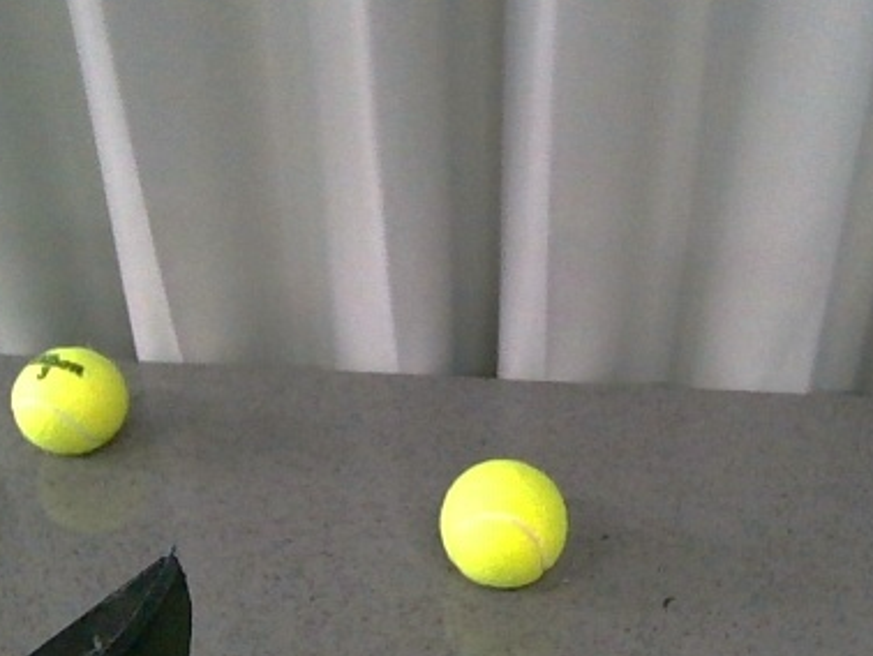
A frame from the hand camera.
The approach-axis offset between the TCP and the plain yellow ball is 29.1cm.
